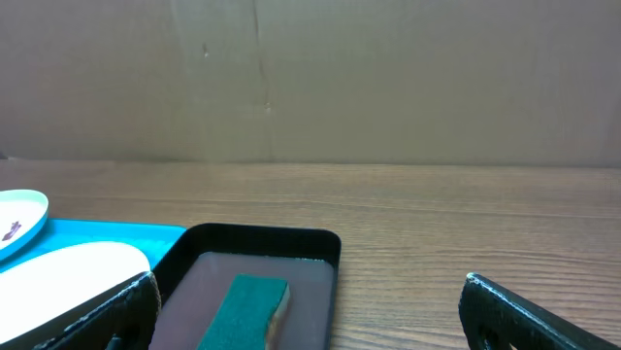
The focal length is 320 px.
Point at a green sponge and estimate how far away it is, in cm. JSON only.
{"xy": [243, 330], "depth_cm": 25.6}
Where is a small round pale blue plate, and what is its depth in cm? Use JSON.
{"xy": [24, 203], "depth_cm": 48.0}
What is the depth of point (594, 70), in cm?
49.0
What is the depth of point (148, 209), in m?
0.51
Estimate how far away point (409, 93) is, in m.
0.55
